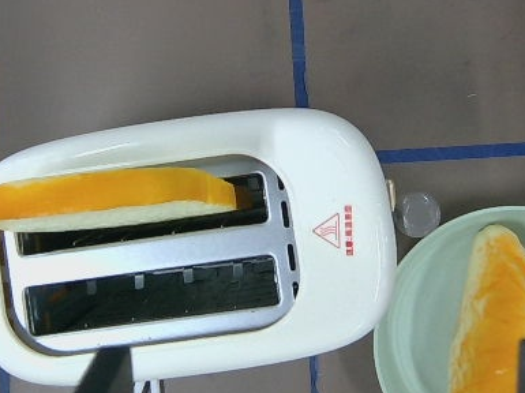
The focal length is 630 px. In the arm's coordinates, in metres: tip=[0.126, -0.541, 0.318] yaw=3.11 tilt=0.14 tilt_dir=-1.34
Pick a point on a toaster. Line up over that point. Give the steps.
Toaster: at (281, 277)
Spot straight below the gripper: (311, 249)
Offset right in the picture: about -0.016 m
Offset up in the picture: about -0.014 m
Picture right, in the arm's axes = (cos(yaw), sin(yaw)) = (cos(3.11), sin(3.11)) = (-1.000, 0.032)
Picture up, in the arm's axes = (-sin(yaw), cos(yaw)) = (-0.032, -1.000)
Move = offset right * picture right + offset up * picture up = -0.016 * (-1.000, 0.032) + (-0.014) * (-0.032, -1.000) = (0.016, 0.013) m
Target = tip + move = (0.126, -0.541) + (0.016, 0.013) = (0.142, -0.528) m
Length of the move = sqrt(0.016^2 + 0.013^2) = 0.021 m
Lined up before moving (within 0.02 m)? 0.021 >= 0.02, so no
